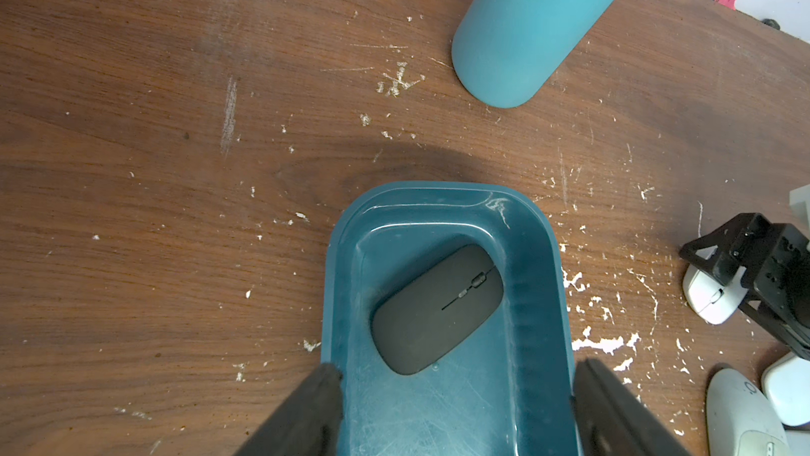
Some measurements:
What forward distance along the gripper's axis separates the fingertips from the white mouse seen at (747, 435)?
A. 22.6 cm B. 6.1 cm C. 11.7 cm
C
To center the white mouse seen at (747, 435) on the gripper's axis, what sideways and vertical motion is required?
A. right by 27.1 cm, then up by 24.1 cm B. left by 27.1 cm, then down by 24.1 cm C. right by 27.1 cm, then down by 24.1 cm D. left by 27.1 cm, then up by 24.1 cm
C
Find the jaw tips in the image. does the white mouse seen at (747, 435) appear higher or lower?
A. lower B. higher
A
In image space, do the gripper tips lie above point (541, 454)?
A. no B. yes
B
